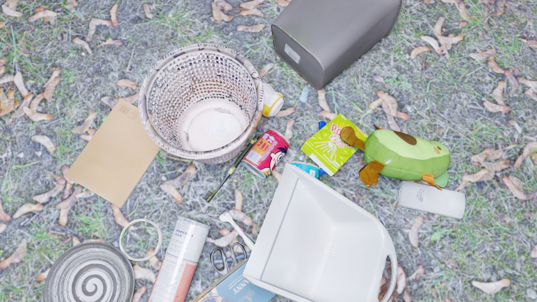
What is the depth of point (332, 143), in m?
0.797
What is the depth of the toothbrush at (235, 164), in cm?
84.1
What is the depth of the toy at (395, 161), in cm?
78.3
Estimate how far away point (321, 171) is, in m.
0.811
